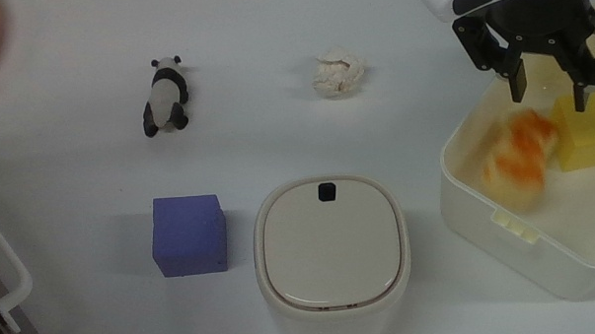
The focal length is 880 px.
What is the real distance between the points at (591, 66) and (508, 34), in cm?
7.4
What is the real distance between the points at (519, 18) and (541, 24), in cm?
1.6
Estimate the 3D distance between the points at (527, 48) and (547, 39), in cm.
3.3
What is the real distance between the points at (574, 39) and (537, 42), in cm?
3.1
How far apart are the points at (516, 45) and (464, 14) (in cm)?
5.0
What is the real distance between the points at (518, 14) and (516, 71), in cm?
11.9
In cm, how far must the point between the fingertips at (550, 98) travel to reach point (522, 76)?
3.1
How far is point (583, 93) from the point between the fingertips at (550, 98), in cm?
3.9
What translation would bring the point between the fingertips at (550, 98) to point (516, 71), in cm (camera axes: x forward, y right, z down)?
-2.3, -3.2, -2.0
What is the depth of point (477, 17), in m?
0.691
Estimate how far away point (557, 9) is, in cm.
61.5
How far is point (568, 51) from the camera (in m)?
0.674
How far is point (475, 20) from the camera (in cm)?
69.5
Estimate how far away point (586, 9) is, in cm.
64.1
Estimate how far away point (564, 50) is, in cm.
66.8
